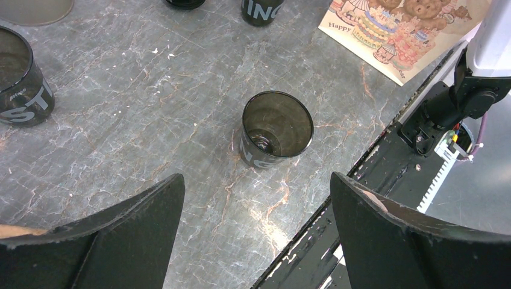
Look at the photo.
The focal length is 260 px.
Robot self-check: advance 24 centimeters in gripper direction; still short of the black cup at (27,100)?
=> No.
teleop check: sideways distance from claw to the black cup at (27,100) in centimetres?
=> 24.8 centimeters to the left.
